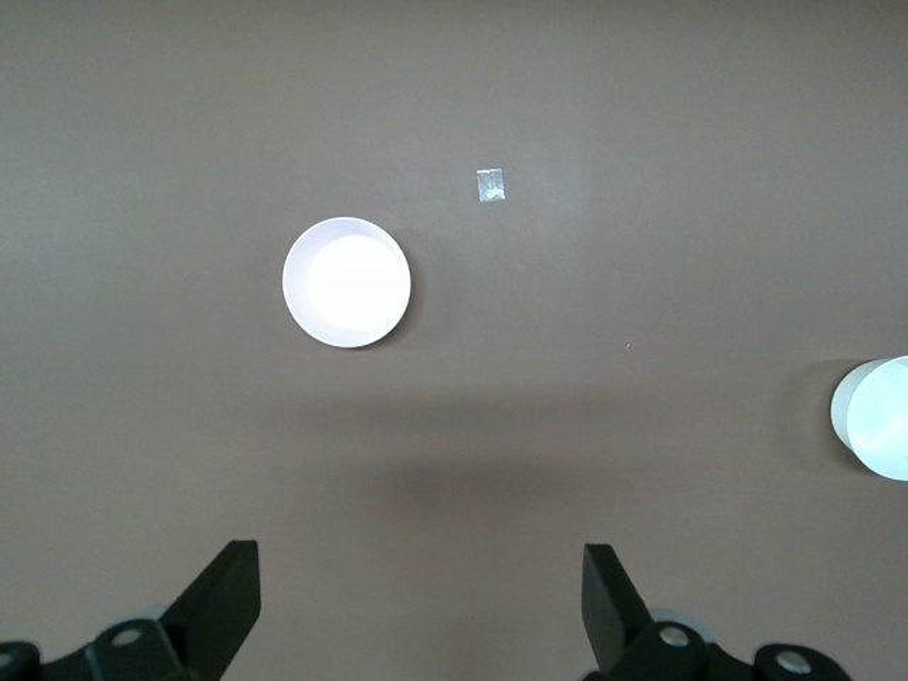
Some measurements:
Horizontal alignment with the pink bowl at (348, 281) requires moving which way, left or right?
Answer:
I'm going with left.
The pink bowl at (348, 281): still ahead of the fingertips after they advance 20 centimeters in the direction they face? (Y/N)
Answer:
Y.
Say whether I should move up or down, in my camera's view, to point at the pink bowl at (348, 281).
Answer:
Move the hand up.
